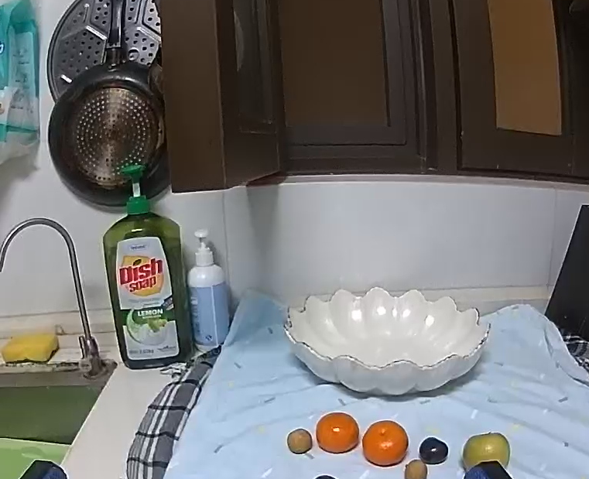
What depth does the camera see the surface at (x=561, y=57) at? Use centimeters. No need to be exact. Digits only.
82
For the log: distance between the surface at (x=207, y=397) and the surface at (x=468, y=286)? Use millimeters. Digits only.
503
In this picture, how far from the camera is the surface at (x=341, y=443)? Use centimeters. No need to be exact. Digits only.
45
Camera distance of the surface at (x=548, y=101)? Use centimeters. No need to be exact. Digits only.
83
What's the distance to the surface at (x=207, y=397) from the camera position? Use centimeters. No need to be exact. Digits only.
56
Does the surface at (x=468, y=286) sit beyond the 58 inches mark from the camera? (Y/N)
N
